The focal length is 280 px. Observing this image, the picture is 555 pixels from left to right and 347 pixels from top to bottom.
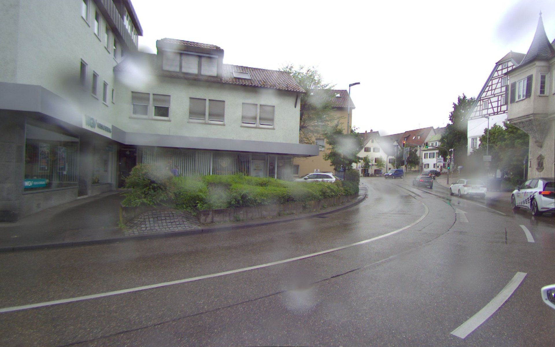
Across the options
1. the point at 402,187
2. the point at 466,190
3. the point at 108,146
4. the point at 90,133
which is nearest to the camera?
the point at 90,133

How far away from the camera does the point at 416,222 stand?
9.42 meters

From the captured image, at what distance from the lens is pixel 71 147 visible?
502 inches

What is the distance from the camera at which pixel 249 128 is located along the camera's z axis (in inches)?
731

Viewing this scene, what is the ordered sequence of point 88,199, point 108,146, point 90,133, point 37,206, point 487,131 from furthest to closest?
point 487,131
point 108,146
point 90,133
point 88,199
point 37,206

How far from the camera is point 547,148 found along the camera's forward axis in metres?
19.5

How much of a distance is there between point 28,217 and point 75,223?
5.11ft

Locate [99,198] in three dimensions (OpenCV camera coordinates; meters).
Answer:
(-7.50, 0.92, 11.82)

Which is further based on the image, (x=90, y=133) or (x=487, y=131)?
(x=487, y=131)

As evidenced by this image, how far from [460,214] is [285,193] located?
6.88 m

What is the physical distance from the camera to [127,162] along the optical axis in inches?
796

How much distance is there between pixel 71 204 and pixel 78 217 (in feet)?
7.00

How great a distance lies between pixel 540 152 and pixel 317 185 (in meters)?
17.8

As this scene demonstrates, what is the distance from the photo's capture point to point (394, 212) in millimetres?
12049

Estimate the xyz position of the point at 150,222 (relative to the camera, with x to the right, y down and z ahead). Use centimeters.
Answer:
(-357, 126, 789)

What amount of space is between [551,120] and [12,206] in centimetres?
2850

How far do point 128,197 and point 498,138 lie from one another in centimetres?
4399

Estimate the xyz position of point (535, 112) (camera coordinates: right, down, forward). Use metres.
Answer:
(17.64, -4.14, 19.60)

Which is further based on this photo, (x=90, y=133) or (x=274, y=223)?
(x=90, y=133)

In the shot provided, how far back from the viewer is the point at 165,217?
8.16m

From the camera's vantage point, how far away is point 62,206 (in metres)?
9.77

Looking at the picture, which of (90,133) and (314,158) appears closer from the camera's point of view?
(90,133)

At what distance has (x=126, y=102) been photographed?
1665cm
